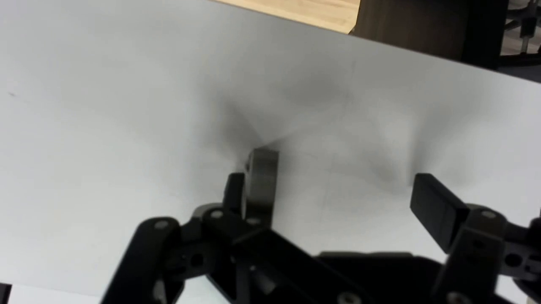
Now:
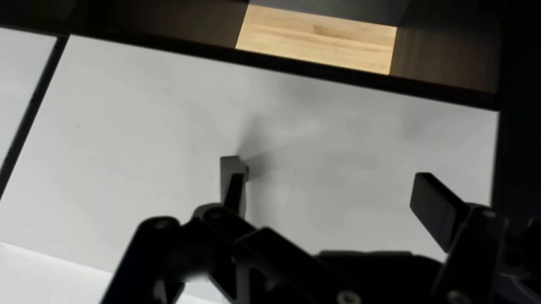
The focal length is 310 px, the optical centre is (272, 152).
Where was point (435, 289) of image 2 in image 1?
on the gripper
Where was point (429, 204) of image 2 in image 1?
on the gripper
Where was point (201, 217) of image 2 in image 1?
on the gripper
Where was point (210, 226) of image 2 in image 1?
on the gripper
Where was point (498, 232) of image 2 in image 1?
on the gripper
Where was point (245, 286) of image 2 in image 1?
on the gripper
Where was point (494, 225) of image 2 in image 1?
on the gripper
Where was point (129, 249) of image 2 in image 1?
on the gripper
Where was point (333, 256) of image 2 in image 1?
on the gripper
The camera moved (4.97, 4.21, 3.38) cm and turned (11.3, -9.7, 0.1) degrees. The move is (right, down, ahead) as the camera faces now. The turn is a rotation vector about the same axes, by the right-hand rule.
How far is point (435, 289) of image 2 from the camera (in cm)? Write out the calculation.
In image 1: it moves with the camera, so can't triangulate
Estimated depth ≈ 7.5 cm
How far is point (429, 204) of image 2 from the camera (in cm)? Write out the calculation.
In image 1: it moves with the camera, so can't triangulate
Estimated depth ≈ 14.4 cm
